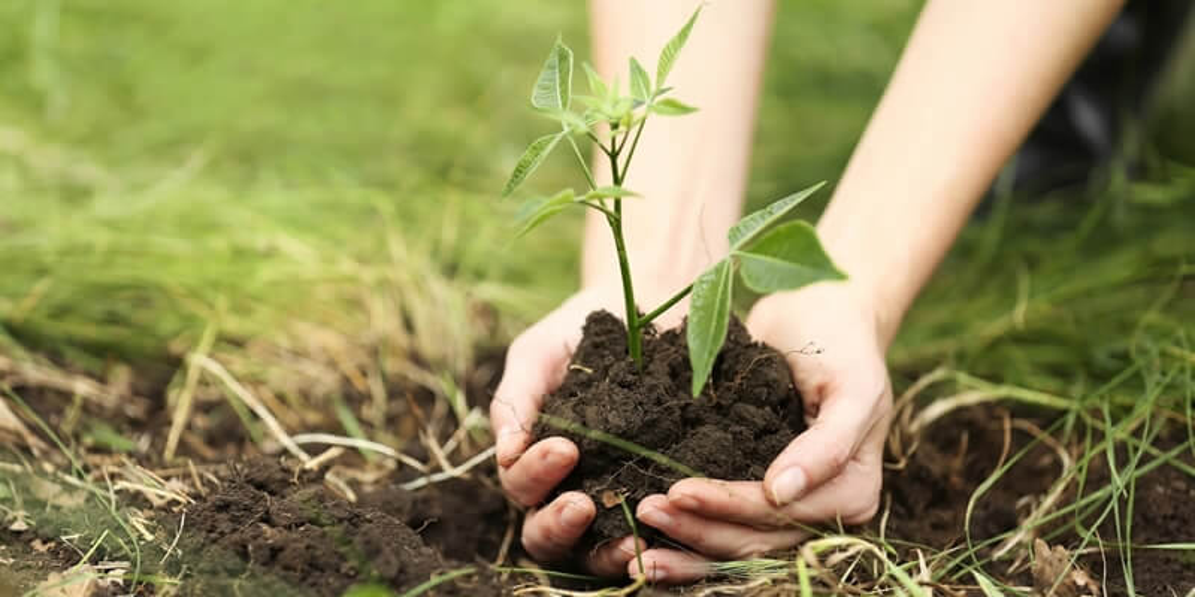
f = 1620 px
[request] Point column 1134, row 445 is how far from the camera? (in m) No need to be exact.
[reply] Close to 0.78 m.
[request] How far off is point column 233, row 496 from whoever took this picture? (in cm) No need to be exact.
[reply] I'd estimate 68 cm.
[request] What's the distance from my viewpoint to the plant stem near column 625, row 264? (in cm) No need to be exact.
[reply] It's roughly 65 cm from the lens.
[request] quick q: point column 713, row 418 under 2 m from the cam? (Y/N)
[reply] Y
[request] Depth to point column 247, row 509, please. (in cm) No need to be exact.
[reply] Depth: 68 cm.
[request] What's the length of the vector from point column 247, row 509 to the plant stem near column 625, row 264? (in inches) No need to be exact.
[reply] My estimate is 7 in.
